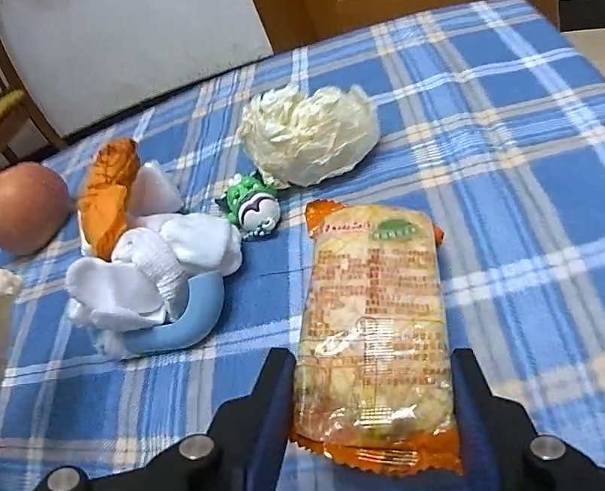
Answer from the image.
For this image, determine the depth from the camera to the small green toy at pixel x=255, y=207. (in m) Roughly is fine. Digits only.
0.22
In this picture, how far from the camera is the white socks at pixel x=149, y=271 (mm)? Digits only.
190
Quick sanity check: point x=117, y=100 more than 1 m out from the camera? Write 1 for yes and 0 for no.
1
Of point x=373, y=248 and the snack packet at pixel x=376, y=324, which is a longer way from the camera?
point x=373, y=248
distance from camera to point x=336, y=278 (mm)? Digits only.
134
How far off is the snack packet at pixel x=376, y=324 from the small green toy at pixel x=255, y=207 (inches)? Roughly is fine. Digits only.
5
